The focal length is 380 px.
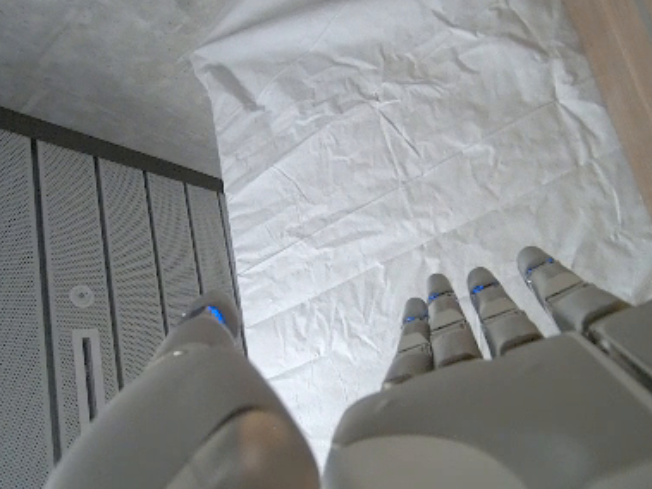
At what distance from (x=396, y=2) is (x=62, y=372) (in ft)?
4.461

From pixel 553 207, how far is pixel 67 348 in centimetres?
143.7

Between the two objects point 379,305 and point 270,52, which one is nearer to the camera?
point 379,305

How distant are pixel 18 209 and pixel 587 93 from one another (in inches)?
62.87

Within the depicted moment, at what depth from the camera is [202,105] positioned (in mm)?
1597

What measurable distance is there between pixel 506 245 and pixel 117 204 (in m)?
1.511

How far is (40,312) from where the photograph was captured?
1.279 metres

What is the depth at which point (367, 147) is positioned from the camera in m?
0.812

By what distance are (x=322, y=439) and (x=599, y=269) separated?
1.935 ft

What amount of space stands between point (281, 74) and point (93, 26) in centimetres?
64.0

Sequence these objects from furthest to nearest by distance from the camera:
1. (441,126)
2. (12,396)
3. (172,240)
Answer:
(172,240), (12,396), (441,126)

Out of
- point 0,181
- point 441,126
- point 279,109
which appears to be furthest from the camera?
point 0,181

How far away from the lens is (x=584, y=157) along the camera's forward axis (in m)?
0.590

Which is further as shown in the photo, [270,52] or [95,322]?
[95,322]

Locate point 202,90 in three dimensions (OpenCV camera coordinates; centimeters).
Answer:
(-45.9, -53.2, 152.8)

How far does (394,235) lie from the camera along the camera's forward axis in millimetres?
752

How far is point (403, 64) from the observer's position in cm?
79.1

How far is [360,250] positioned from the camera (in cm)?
79.1

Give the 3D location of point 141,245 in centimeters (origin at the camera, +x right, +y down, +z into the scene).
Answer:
(-74.3, 0.8, 164.2)

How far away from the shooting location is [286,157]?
3.070 feet

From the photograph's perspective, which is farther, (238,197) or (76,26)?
(76,26)

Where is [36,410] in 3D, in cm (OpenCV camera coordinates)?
(-83.8, 45.0, 117.9)

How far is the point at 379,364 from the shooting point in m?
0.729
